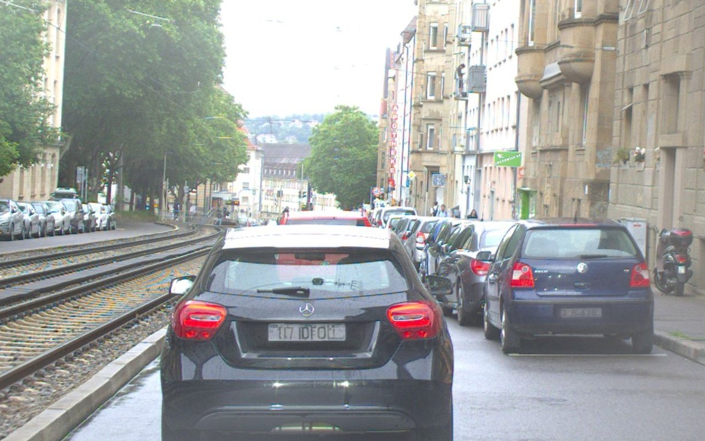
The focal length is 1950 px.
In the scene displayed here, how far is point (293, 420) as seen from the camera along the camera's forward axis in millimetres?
11024

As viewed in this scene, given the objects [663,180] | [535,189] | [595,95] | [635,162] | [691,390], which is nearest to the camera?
[691,390]

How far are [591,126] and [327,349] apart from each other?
43.5 m

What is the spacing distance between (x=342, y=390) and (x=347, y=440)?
1.20 ft

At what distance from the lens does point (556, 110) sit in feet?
213

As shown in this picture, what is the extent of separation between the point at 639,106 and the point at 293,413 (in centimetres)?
3455

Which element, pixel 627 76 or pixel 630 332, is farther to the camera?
pixel 627 76

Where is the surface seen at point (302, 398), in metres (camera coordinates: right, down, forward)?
(-0.28, 0.99, 10.93)

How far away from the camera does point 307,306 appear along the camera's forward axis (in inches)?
436

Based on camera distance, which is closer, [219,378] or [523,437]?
[219,378]

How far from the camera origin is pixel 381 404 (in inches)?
431

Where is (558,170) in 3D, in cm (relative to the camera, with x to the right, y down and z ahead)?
(639, -154, 6035)

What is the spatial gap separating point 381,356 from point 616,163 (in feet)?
127

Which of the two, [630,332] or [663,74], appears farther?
[663,74]

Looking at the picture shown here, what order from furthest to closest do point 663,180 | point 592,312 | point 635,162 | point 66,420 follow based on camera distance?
point 635,162 > point 663,180 > point 592,312 > point 66,420

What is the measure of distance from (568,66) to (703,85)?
23214mm

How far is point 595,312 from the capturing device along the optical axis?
20343 mm

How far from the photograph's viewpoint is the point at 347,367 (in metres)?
11.0

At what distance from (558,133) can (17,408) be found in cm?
4893

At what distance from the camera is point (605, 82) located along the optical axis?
51325mm

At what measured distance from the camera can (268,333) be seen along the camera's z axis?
11090 mm

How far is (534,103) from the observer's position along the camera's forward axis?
72.7 meters

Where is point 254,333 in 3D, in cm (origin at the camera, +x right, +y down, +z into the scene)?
(-56, 64, 1108)
